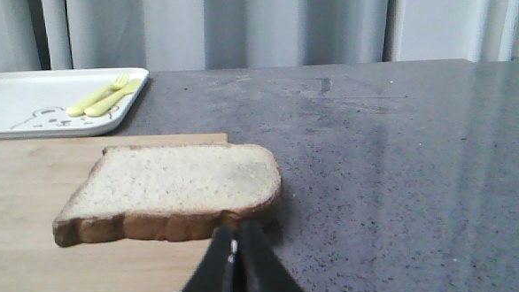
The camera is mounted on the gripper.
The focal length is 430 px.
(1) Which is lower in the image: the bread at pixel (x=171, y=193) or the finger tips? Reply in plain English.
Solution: The finger tips are lower in the image.
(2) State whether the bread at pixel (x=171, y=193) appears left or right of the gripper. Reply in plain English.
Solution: The side of the gripper that the bread at pixel (x=171, y=193) is on is the left.
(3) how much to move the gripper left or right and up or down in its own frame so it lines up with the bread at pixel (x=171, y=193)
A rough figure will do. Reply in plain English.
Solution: To center the bread at pixel (x=171, y=193) on the tool axis, the gripper moves 4 cm left and 6 cm down.
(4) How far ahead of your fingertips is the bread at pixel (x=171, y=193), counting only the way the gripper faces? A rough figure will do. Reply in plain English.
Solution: The axial distance from the jaws to the bread at pixel (x=171, y=193) is 16 cm.
